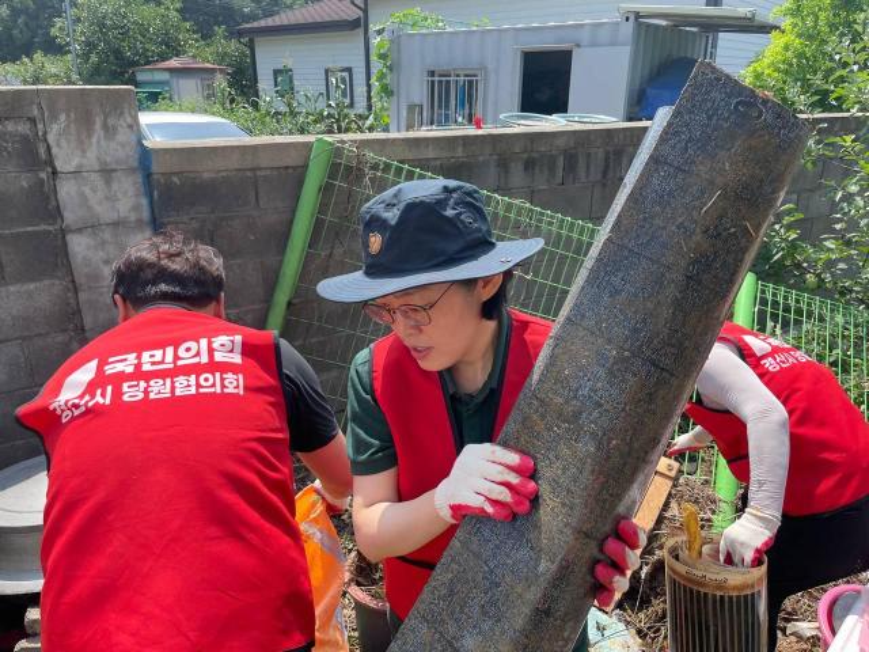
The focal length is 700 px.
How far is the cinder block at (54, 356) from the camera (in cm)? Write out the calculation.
Edges: (34, 382), (83, 334)
Real size ≈ 31.5 cm
Apparent size = √((83 - 34)² + (382 - 334)²) = 69 px
Depth = focal length · real size / apparent size = 700 · 31.5 / 69 = 319.6 cm
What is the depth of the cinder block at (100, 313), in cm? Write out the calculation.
Edges: (92, 287), (102, 332)
Real size ≈ 21.9 cm
Apparent size = √((102 - 92)² + (332 - 287)²) = 46 px
Depth = focal length · real size / apparent size = 700 · 21.9 / 46 = 333.3 cm
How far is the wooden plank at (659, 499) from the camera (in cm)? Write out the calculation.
Edges: (673, 459), (642, 528)
Real size ≈ 37.1 cm
Apparent size = √((673 - 642)² + (528 - 459)²) = 76 px
Depth = focal length · real size / apparent size = 700 · 37.1 / 76 = 341.7 cm
